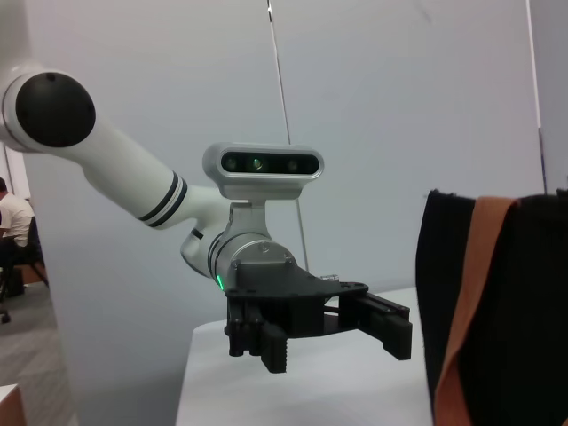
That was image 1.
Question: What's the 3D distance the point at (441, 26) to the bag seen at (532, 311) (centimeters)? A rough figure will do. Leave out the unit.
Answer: 66

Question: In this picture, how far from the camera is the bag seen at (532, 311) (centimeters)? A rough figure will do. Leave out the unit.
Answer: 30

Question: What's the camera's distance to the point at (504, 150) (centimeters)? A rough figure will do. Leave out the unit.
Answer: 89

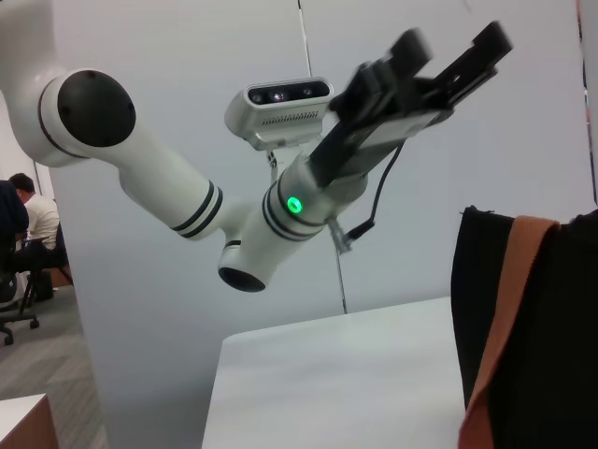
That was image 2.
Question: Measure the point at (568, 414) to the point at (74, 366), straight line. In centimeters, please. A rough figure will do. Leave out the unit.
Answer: 285

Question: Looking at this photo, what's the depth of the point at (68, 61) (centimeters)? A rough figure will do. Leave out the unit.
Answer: 80

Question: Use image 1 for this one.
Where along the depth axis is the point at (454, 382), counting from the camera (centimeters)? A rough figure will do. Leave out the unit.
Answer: 33

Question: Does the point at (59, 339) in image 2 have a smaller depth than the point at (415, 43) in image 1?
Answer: no

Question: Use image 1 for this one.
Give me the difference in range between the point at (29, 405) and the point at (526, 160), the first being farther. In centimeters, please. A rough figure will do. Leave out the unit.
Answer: 129

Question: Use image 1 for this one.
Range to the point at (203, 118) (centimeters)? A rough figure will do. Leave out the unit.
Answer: 82

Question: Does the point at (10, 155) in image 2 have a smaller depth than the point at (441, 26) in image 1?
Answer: no

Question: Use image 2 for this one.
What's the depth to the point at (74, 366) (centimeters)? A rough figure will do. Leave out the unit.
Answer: 278

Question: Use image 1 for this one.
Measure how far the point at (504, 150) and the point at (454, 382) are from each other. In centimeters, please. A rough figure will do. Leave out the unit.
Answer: 65

